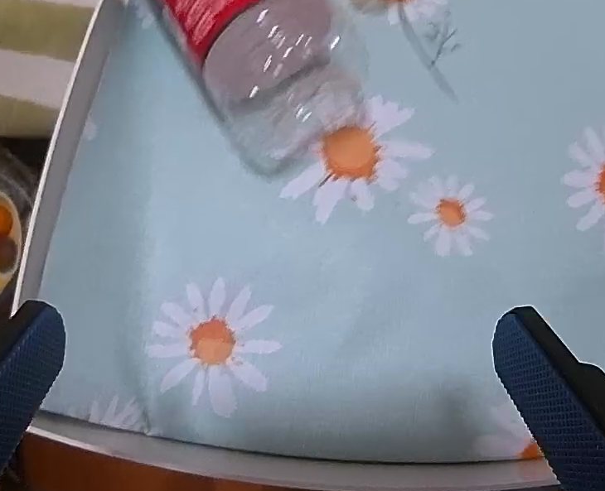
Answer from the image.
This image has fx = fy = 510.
The surface at x=79, y=199 lies at roughly 198mm from the camera.
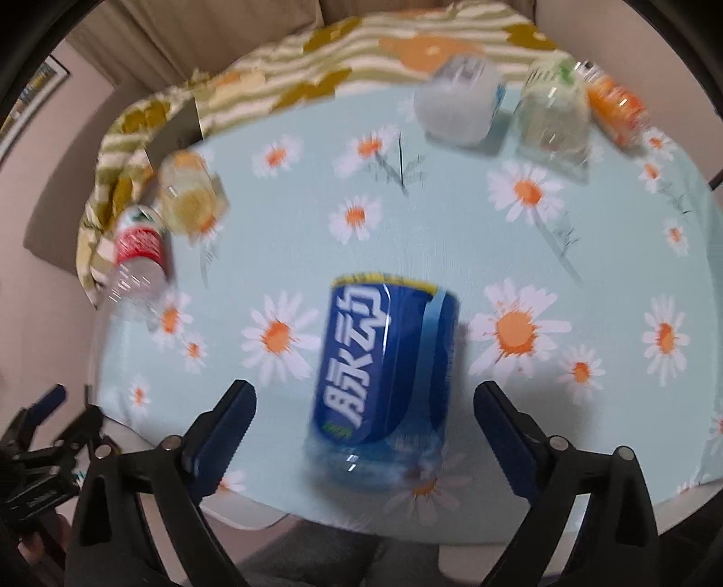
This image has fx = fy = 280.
The surface at x=587, y=353 lies at roughly 127mm from the camera.
